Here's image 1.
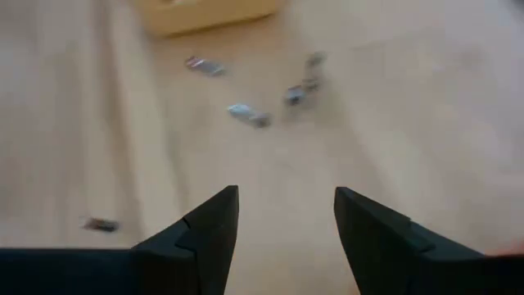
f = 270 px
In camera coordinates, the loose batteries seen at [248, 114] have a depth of 284 millimeters.
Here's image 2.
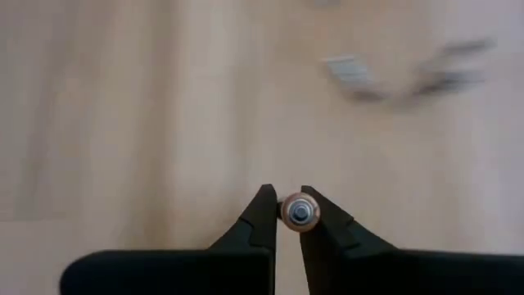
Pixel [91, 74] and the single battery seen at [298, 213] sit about 153 millimeters from each other.
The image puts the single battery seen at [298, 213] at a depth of 83 millimeters.
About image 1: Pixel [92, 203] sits 254 millimeters from the camera.
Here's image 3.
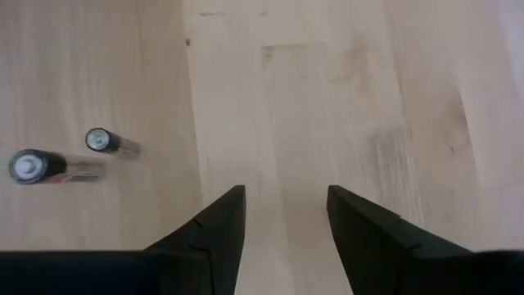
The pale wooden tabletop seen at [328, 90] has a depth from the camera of 167 millimeters.
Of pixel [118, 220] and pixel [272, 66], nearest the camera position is pixel [118, 220].
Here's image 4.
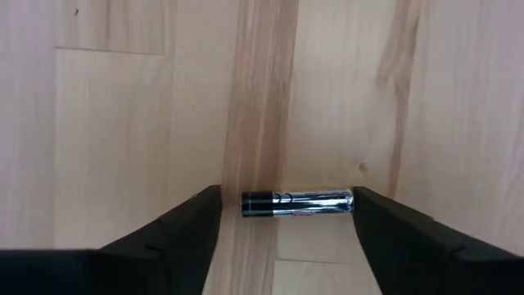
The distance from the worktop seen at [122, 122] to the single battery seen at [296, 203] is 71 millimeters.
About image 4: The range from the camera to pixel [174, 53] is 96 millimeters.
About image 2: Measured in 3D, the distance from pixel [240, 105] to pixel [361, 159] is 94 millimeters.
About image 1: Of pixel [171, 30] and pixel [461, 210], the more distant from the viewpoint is pixel [171, 30].
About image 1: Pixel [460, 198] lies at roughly 248 millimeters from the camera.
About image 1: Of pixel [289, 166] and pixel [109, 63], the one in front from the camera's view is pixel [289, 166].
